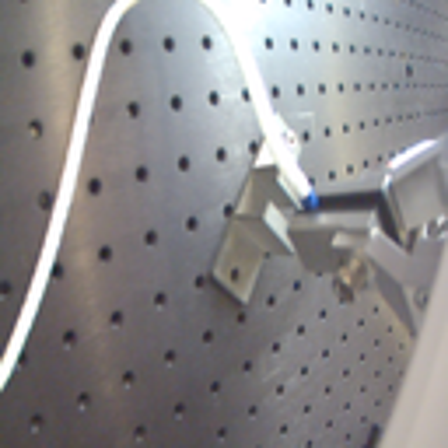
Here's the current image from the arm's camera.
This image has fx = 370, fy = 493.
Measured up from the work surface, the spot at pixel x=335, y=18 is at 0.0 centimetres.
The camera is 16.7 centimetres above the work surface.
